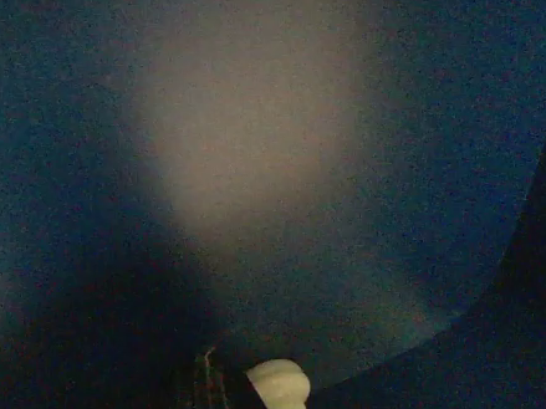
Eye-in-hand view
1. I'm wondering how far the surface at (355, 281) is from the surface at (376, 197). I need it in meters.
0.018 meters
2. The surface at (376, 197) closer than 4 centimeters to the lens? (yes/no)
no
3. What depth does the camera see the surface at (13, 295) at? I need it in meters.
0.064 meters
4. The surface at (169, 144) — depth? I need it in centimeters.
6.1 centimeters
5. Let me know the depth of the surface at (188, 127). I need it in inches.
2.4 inches
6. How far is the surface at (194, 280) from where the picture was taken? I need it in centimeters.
7.7 centimeters
